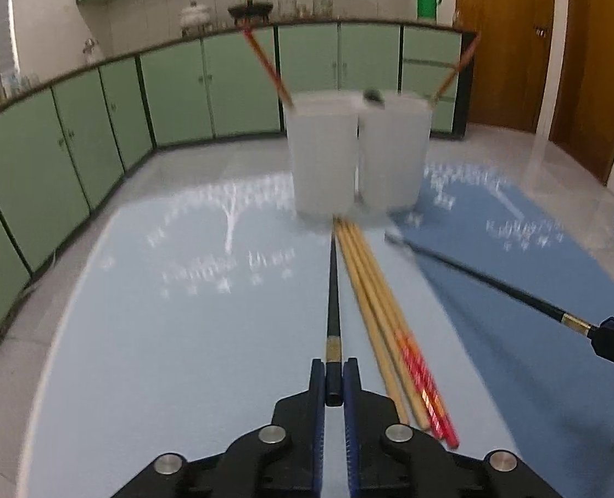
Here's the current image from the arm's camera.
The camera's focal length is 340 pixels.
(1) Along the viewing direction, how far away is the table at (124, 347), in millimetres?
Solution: 243
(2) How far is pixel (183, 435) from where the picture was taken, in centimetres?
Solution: 18
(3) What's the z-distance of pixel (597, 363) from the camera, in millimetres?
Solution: 187
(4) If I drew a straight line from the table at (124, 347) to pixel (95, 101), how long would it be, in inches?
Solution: 72
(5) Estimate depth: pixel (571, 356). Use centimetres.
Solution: 20
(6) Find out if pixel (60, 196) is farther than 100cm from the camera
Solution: yes
